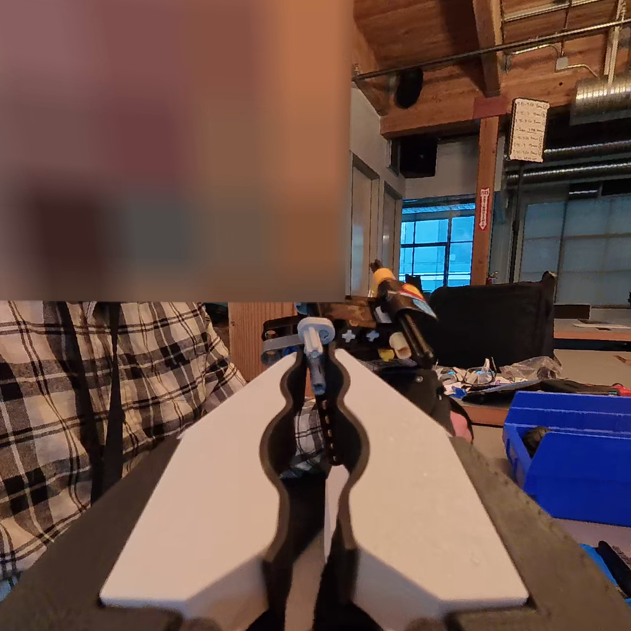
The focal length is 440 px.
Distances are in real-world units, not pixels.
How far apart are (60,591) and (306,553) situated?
0.378 metres

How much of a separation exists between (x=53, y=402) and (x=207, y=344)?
21.9 centimetres

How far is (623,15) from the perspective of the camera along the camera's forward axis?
4.222 metres

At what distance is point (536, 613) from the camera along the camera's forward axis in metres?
0.055

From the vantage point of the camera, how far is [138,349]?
1.396 ft

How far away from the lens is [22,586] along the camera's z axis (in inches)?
2.29

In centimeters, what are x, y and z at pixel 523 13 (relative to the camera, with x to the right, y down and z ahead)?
(183.2, -254.1, 443.0)

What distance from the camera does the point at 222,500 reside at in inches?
2.90

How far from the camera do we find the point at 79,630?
5.2 centimetres

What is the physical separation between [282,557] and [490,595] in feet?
0.107

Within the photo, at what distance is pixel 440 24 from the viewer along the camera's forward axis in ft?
14.906

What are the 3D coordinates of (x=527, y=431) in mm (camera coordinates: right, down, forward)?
(313, 179, 620)

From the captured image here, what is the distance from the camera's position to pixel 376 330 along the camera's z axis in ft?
0.596

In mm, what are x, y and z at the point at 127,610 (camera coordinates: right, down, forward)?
(-27, 42, 55)

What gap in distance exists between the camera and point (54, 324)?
34.9 centimetres
